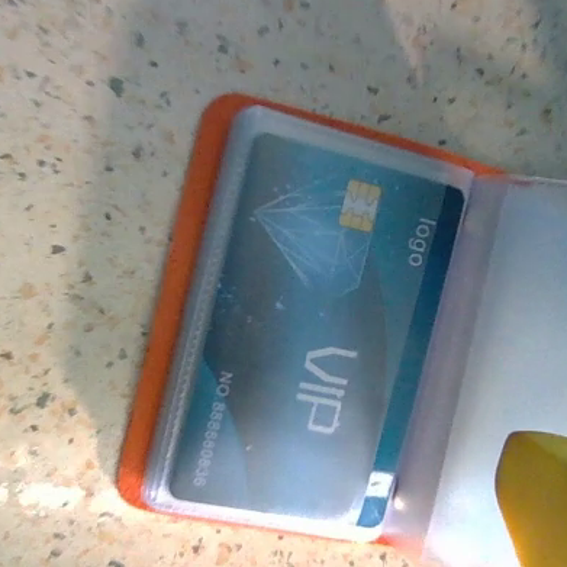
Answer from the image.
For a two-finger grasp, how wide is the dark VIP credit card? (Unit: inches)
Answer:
roughly 2.1 inches
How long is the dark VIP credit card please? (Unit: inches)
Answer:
I'd say 3.3 inches.
